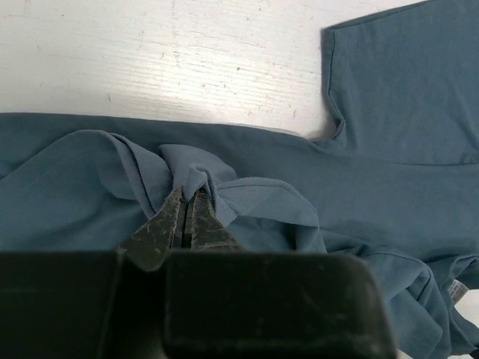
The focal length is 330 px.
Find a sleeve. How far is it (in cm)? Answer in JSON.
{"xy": [400, 72], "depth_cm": 32.7}
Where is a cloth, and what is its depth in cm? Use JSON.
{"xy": [382, 192], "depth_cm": 34.8}
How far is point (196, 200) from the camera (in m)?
0.13
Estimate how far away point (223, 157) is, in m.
0.29
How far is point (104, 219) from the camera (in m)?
0.27
